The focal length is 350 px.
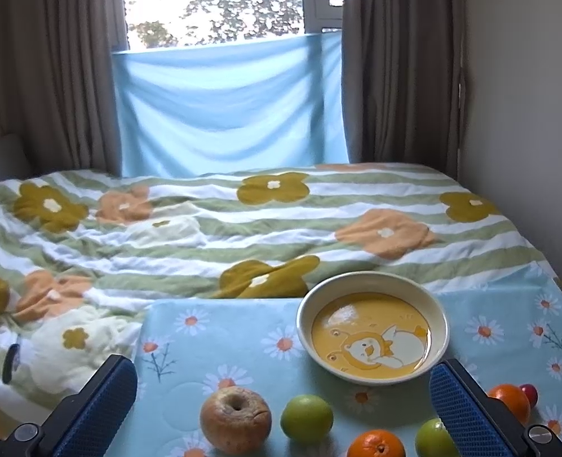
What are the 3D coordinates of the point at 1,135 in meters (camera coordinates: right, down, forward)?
(-1.339, -0.485, 1.225)

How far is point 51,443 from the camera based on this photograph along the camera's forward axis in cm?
5.8

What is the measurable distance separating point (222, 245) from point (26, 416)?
715 mm

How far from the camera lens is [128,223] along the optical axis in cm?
115.2

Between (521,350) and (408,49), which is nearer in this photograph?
(521,350)

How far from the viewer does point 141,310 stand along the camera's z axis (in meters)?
0.79

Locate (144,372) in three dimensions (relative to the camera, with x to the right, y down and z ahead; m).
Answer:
(-0.180, 0.184, 0.399)

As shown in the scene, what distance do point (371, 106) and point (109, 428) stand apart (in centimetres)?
162.9

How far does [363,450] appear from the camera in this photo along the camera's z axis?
26.2 centimetres

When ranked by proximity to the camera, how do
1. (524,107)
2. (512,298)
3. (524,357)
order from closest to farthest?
(524,357) → (512,298) → (524,107)

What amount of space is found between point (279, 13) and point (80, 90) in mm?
977

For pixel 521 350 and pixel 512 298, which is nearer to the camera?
pixel 521 350

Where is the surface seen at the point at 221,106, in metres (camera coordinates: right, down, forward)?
(-0.280, -0.582, 1.573)

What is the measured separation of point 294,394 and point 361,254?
22.15 inches

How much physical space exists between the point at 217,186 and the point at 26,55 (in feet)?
3.71

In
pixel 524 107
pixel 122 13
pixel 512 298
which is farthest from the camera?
pixel 122 13

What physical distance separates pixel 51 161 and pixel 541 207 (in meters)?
2.06

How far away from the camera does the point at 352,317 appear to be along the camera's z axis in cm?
46.1

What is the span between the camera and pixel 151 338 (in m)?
0.45

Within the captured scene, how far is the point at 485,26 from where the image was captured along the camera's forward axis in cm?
107.1

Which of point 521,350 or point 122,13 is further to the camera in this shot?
point 122,13

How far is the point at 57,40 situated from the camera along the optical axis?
1138 mm

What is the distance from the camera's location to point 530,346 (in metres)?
0.38
